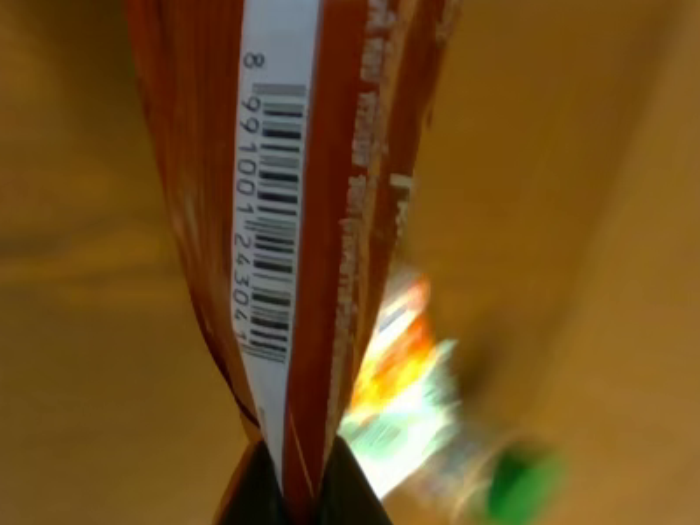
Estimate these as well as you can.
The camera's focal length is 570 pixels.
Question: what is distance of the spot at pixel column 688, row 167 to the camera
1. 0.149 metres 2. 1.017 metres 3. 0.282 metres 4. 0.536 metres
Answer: 4

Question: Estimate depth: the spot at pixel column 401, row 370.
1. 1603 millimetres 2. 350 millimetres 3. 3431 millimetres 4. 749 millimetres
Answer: 2

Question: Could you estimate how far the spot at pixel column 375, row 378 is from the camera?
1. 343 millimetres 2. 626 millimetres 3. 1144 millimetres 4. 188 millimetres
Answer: 1

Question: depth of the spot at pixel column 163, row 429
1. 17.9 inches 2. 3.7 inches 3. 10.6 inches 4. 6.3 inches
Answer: 3

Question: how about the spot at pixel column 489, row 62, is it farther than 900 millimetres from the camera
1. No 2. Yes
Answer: 1

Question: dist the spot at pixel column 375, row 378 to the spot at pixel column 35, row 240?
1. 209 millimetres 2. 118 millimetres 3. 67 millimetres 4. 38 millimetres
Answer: 1

